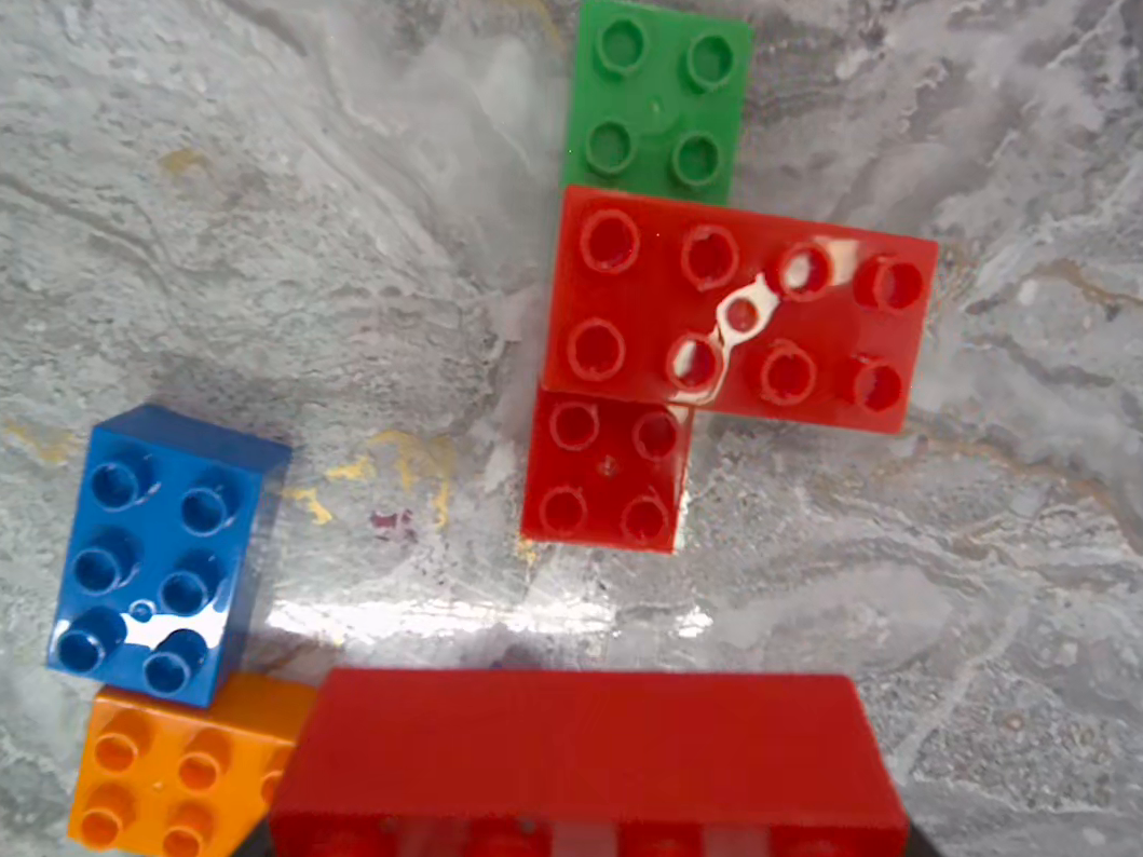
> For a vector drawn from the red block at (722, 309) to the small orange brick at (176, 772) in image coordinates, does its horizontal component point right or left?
left
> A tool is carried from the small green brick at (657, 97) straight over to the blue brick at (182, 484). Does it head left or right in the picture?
left
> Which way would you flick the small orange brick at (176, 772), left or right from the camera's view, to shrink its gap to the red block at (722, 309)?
right
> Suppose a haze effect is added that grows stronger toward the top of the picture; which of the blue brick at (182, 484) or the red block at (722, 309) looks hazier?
the red block
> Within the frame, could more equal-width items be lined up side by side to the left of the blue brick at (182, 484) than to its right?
no
